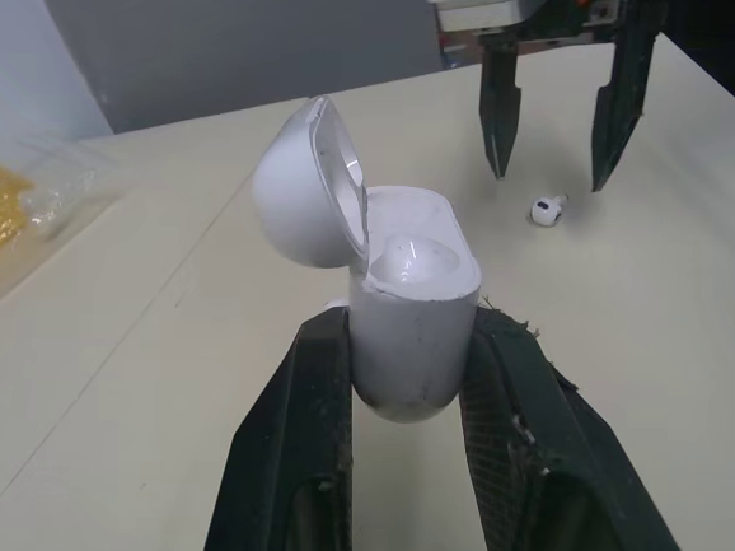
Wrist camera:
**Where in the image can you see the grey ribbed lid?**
not in the image

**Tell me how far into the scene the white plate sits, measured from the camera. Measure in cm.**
no white plate in view

